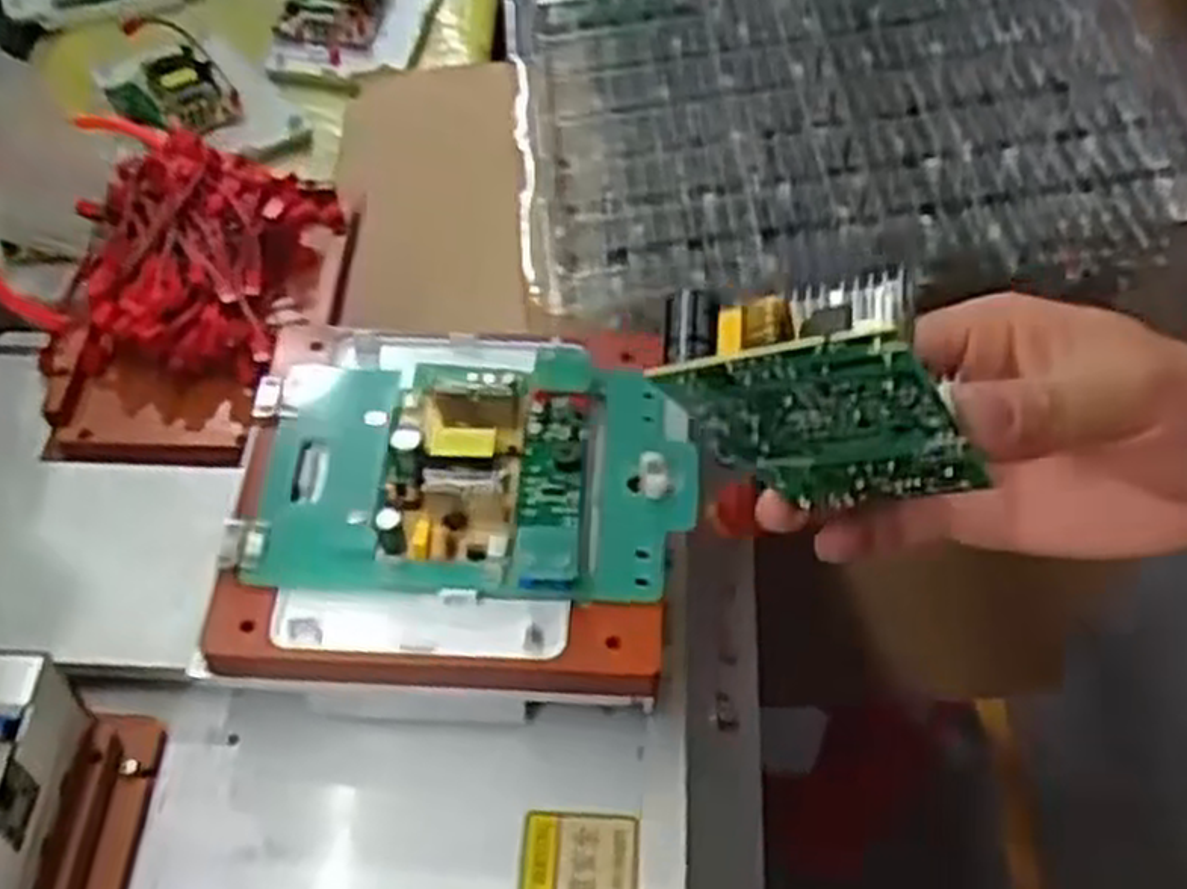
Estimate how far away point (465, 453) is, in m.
0.54
